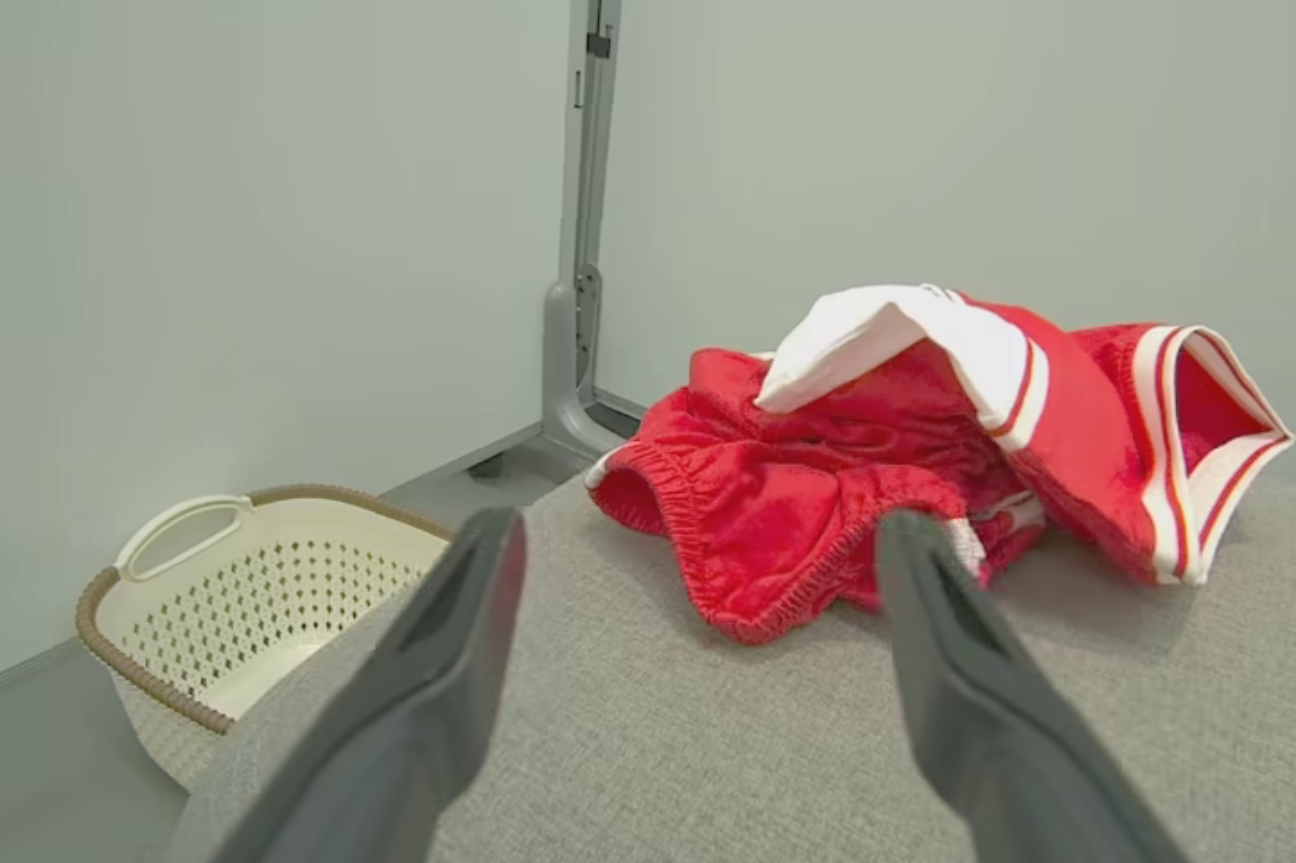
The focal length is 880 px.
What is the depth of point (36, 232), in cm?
51.9
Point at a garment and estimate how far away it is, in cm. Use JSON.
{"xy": [954, 409], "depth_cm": 32.7}
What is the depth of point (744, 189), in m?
0.922
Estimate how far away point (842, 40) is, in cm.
80.8
